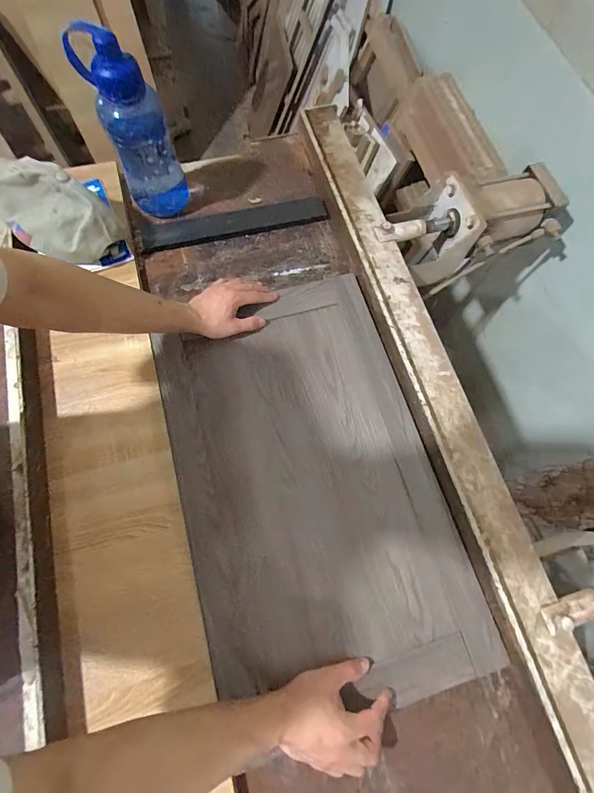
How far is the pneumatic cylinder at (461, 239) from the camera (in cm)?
73.4
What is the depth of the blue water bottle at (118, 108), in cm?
57.7
